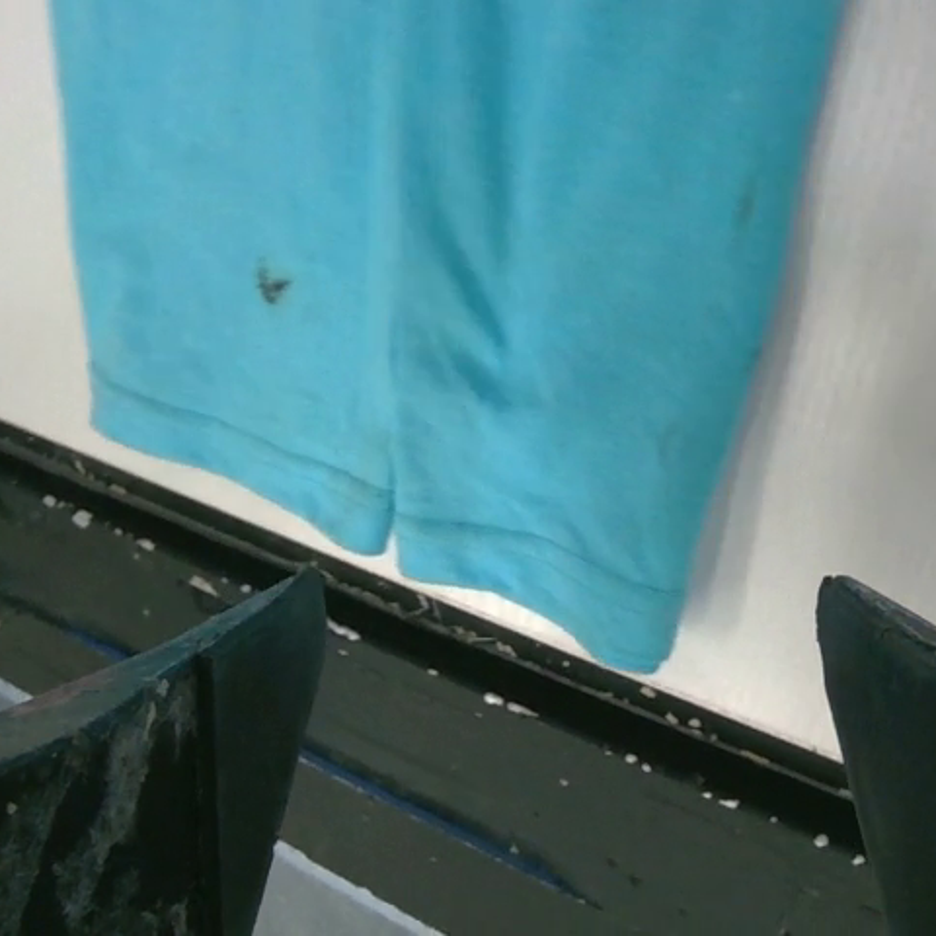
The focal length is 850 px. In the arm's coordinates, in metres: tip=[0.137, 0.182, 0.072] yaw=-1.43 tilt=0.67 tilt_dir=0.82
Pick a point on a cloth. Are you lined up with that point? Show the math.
Cloth: pixel (433, 205)
Spot straight below the gripper: (677, 490)
Gap right in the image ≈ -0.063 m
Gap up in the image ≈ 0.060 m
Image right, in the arm's axes = (cos(yaw), sin(yaw)) = (cos(-1.43), sin(-1.43)) = (0.140, -0.990)
Image up, in the arm's axes = (-sin(yaw), cos(yaw)) = (0.990, 0.140)
Move = gap right * image right + gap up * image up = -0.063 * (0.140, -0.990) + 0.060 * (0.990, 0.140) = (0.051, 0.071) m
Target = tip + move = (0.137, 0.182) + (0.051, 0.071) = (0.188, 0.253) m
Distance to move = sqrt(0.051^2 + 0.071^2) = 0.087 m
Lined up (within 0.02 m)? 0.087 >= 0.02, so no
